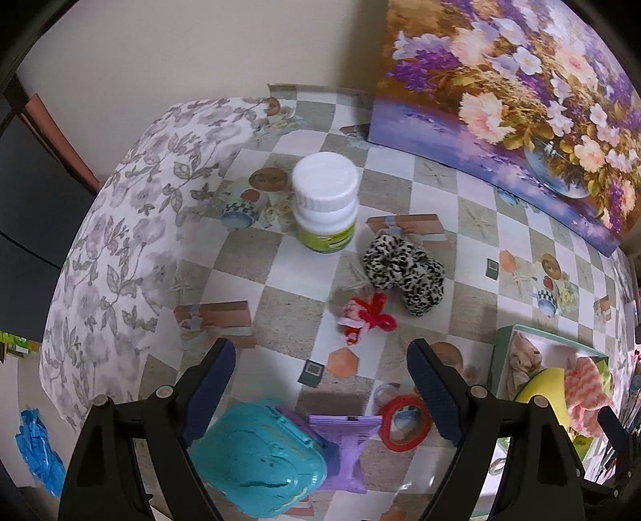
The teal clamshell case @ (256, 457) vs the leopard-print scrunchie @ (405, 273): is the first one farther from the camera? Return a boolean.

false

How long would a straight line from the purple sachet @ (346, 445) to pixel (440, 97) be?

Estimated: 39.8 centimetres.

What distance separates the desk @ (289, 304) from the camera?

I'd say 24.8 centimetres.

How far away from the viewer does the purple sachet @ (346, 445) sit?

Close to 16.8 centimetres.

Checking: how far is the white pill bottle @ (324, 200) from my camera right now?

The depth is 16.9 centimetres.

